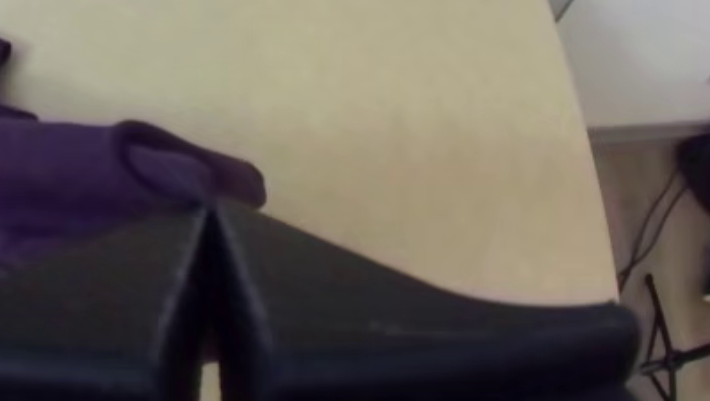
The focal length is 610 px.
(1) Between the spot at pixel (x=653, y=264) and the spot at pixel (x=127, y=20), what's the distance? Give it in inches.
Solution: 53.5 inches
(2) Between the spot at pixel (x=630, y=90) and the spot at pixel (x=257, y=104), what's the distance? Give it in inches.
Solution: 40.6 inches
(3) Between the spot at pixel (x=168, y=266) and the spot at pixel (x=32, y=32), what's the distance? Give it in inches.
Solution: 12.6 inches
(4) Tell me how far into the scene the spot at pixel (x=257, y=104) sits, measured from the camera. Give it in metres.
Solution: 0.335 metres
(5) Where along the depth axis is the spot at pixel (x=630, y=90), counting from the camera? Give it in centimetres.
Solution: 114.4 centimetres
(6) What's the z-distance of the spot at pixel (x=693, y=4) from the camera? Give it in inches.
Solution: 35.2 inches
